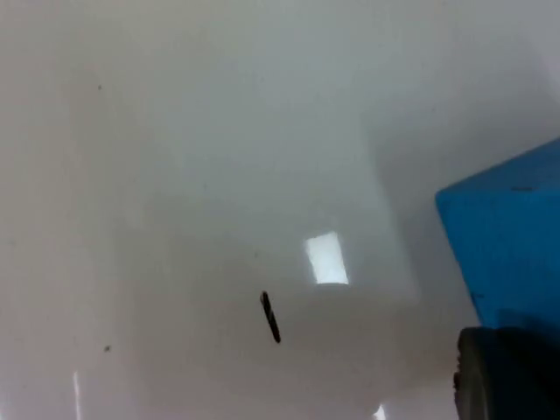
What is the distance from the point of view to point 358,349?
5.32 inches

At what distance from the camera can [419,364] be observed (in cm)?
13.9

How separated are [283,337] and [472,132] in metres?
0.07

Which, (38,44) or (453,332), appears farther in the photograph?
(453,332)

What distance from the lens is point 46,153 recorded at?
0.388 ft

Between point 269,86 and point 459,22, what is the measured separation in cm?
5.5

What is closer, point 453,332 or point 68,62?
point 68,62

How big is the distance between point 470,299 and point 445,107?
0.05 meters

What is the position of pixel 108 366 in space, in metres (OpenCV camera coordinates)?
(-0.039, 0.033, 0.121)

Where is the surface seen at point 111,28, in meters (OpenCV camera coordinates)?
(-0.038, -0.043, 0.121)

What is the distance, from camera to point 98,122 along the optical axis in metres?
0.12

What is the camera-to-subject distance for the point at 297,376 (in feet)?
0.43

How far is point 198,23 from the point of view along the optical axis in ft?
0.41

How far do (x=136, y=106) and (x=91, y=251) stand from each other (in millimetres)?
34

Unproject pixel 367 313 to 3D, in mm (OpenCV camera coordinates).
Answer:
(21, 24, 136)

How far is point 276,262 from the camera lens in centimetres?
13.0

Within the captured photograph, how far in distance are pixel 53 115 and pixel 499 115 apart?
0.11 meters

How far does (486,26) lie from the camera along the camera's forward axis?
144mm

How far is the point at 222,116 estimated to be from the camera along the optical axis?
0.13 metres

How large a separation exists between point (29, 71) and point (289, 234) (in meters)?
0.07

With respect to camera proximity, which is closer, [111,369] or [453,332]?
[111,369]
